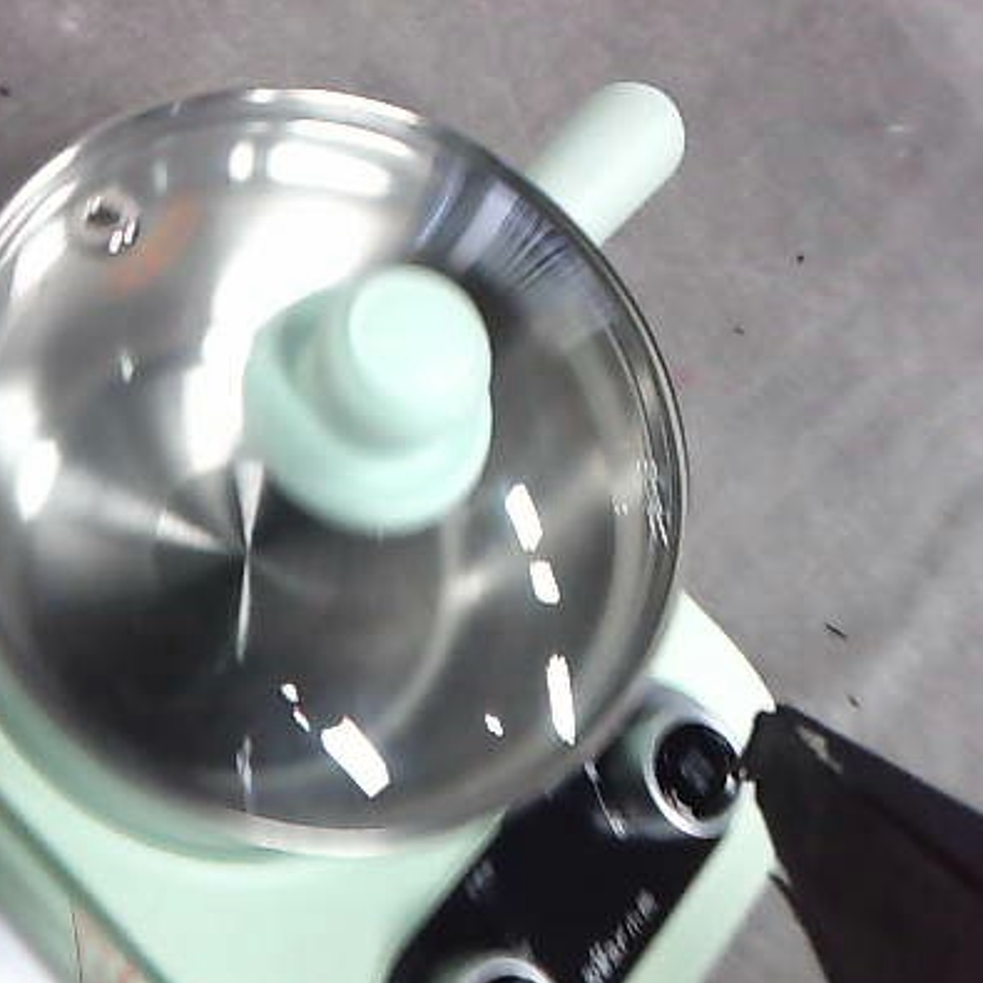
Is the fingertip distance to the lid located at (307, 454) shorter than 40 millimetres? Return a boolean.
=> false
